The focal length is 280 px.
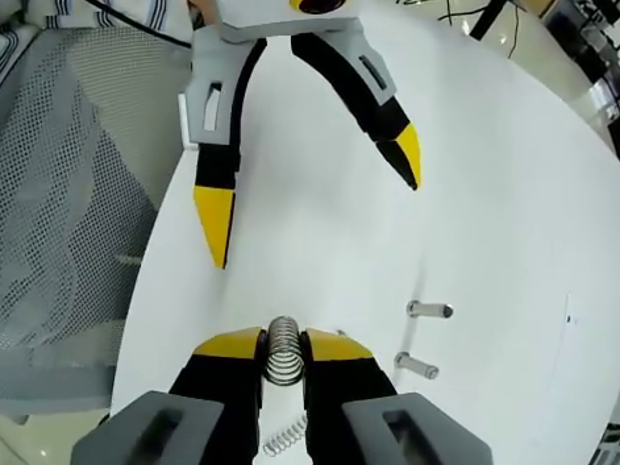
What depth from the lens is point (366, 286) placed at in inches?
9.92

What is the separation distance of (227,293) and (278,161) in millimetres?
134

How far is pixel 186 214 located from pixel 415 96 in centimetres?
30.6

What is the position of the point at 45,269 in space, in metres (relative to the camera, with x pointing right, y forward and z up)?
(-0.223, 0.157, -0.039)

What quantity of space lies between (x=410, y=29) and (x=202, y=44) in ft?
1.329

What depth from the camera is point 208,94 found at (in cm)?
12.1

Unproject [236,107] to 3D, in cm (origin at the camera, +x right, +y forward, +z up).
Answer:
(-3.7, 13.0, 6.4)

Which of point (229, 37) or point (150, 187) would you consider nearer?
point (229, 37)

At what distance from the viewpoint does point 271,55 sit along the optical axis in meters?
0.295

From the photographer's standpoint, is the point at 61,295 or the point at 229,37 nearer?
the point at 229,37

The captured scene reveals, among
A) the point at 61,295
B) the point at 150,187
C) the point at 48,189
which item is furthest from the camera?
the point at 150,187

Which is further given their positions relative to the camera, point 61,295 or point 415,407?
point 61,295

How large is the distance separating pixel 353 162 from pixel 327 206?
0.056 m

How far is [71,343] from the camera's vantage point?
0.588 feet

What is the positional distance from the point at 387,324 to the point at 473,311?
0.355 ft

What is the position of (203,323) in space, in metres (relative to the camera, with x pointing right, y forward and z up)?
(-0.091, 0.224, -0.082)

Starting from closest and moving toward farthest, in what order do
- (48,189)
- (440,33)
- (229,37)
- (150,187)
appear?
(229,37) → (48,189) → (150,187) → (440,33)

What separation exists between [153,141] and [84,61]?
0.392ft

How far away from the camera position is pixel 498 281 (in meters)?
0.275

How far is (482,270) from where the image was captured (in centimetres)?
27.4

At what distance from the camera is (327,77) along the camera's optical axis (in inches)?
6.68

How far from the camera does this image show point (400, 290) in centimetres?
25.6

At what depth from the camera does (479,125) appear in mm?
321
